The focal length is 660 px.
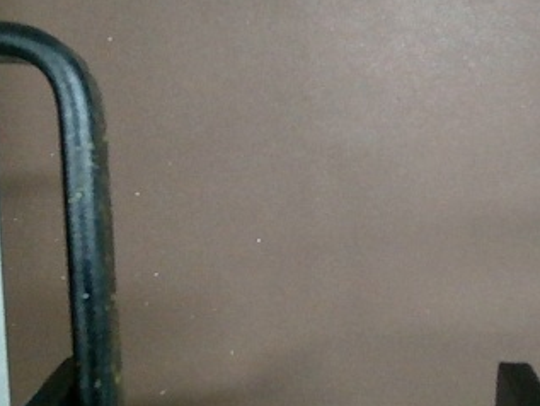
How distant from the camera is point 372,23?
0.292 meters

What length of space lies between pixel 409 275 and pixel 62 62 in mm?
206

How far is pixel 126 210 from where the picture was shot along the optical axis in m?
0.292

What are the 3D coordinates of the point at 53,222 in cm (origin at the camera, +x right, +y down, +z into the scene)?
(-9.0, 0.8, 29.1)

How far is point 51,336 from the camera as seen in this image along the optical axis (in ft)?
0.964

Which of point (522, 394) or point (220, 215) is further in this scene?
point (220, 215)

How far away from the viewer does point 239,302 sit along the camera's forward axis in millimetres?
297

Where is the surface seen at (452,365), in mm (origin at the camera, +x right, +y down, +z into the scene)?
(85, 75, 304)

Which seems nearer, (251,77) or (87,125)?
(87,125)

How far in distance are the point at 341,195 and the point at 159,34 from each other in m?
0.106

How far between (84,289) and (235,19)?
7.26 inches

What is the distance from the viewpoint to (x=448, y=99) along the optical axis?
296 millimetres

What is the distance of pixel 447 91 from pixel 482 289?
9.3 cm

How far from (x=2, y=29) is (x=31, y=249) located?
171 millimetres

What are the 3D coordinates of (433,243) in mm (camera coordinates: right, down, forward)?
(75, 18, 300)

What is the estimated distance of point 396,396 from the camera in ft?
0.995

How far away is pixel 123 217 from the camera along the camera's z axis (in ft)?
0.959

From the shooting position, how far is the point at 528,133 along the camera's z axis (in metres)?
0.299

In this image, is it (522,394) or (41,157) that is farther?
(41,157)

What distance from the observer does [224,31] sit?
11.40 inches

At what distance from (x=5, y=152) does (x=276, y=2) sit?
5.18 inches
